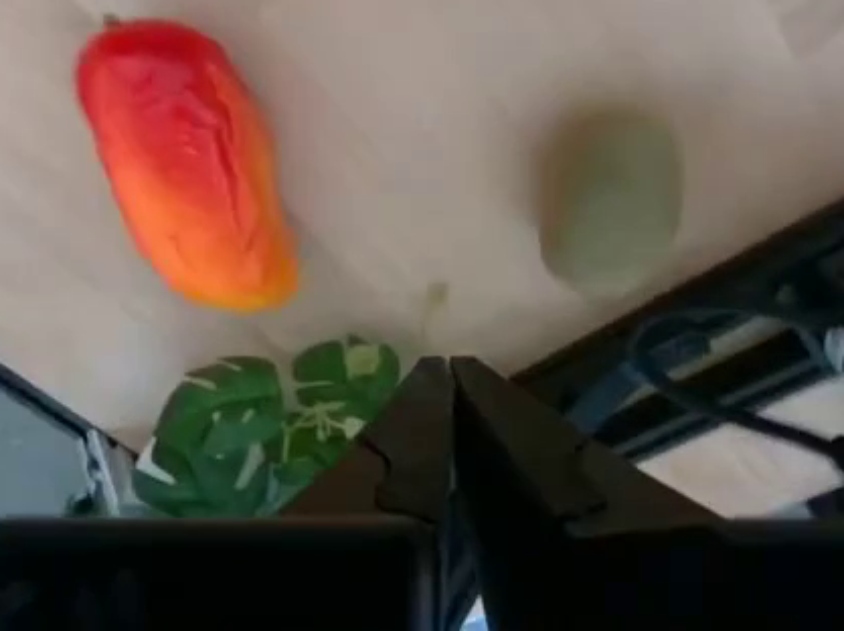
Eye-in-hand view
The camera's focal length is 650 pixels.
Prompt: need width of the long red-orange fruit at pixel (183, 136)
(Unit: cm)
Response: 5.8 cm

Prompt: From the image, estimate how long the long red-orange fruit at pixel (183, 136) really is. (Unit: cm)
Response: 11.1 cm

